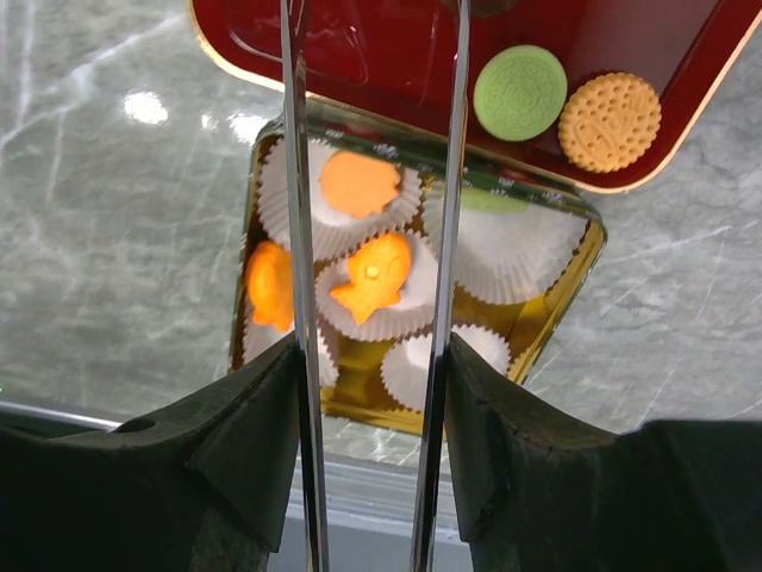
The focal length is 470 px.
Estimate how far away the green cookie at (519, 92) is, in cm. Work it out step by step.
True size ≈ 4.4 cm
Edge pixels: (488, 61), (551, 124)
Size in the image = √((551 − 488)² + (124 − 61)²) = 89 px
Depth = focal length × true size ÷ size in the image = 470 × 4.4 ÷ 89 = 23.2 cm
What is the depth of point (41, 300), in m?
0.322
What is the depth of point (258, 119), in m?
0.250
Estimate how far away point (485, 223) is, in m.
0.269
